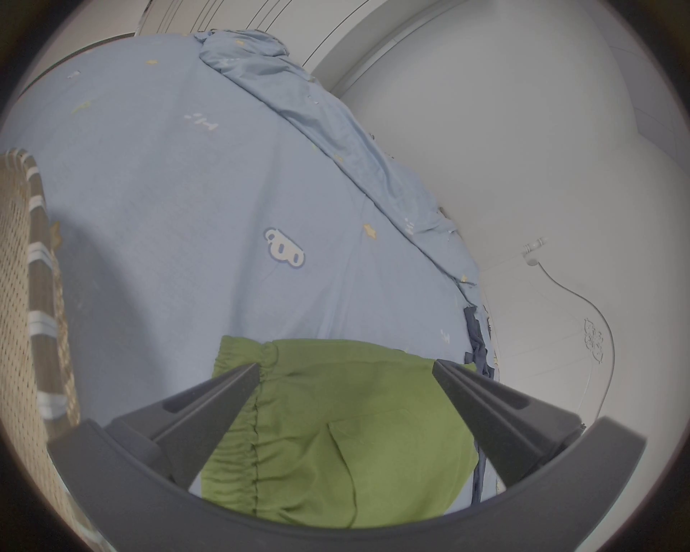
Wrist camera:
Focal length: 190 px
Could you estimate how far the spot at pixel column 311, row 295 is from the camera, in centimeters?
I'd estimate 19.2 centimeters.
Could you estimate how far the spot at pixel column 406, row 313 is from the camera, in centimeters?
I'd estimate 31.4 centimeters.
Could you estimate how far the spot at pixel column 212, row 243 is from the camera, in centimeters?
I'd estimate 13.9 centimeters.
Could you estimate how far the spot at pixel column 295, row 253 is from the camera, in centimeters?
I'd estimate 19.9 centimeters.
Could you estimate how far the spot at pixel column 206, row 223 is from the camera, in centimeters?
I'd estimate 14.0 centimeters.
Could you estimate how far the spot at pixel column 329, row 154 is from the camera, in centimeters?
I'd estimate 35.3 centimeters.
